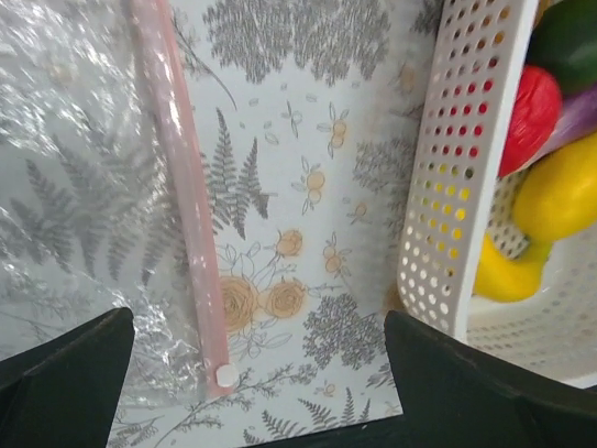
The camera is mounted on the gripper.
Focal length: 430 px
[request] From the gripper's fingertips, which is farther away: the white basket seen at (x=562, y=335) or the green fruit seen at (x=576, y=39)?
A: the green fruit
B: the white basket
[reply] B
[request] Thinking about the red fruit seen at (x=540, y=101), would the white basket seen at (x=562, y=335) need to go farther away from the camera or closer to the camera to end up in the same spot?
A: farther
B: closer
[reply] B
[request] Judging by the picture, is the gripper right of the red fruit seen at (x=540, y=101) or left of it?
A: left
B: right
[reply] A
